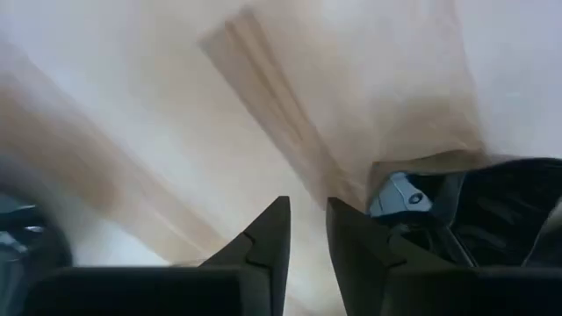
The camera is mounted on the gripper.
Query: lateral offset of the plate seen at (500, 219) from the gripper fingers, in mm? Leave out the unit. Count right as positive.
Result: 73
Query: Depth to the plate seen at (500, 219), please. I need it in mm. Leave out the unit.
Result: 108
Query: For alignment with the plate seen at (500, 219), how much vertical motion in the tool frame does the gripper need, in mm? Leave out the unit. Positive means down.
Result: 3
